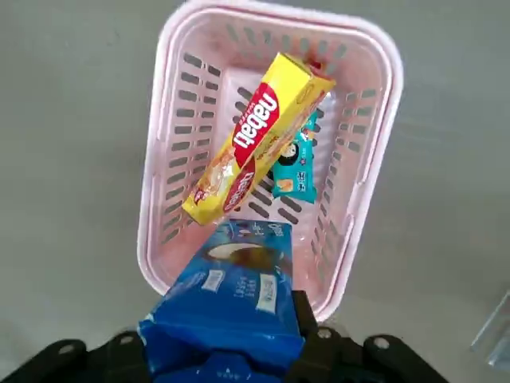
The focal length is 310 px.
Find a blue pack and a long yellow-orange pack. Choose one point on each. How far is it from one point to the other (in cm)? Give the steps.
Blue pack: at (229, 303), depth ~ 12.7 cm
Long yellow-orange pack: at (292, 87), depth ~ 26.6 cm
Difference across the image ~ 14.3 cm
Depth difference = 26.6 - 12.7 = 13.9 cm
Straight-line distance = sqrt(difference across the image**2 + depth difference**2) = sqrt(14.3**2 + 13.9**2) = 19.9 cm
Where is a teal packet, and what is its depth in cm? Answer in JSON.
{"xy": [292, 169], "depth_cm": 37.6}
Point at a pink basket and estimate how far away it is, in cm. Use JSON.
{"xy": [218, 47], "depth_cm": 32.3}
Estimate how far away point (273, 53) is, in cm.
32.1
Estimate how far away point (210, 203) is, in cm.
33.5
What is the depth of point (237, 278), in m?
0.150
